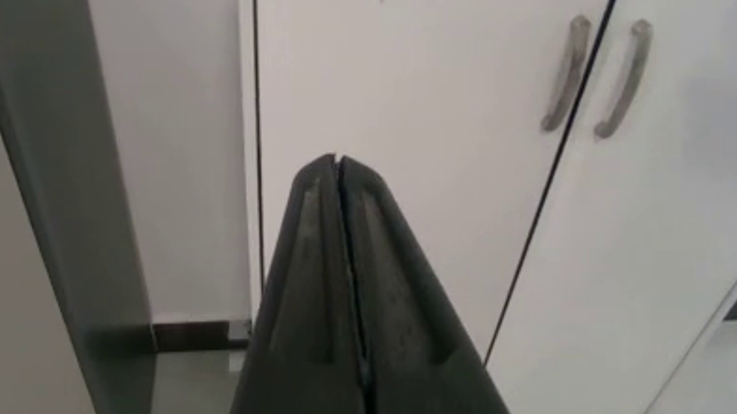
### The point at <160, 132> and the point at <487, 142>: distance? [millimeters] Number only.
392

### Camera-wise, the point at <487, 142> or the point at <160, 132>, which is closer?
point at <487, 142>

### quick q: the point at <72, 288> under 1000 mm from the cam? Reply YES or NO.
YES

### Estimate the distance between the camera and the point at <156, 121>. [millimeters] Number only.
664

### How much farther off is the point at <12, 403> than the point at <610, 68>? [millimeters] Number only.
130

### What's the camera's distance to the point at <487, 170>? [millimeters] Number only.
465

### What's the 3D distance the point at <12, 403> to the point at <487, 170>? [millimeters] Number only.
493

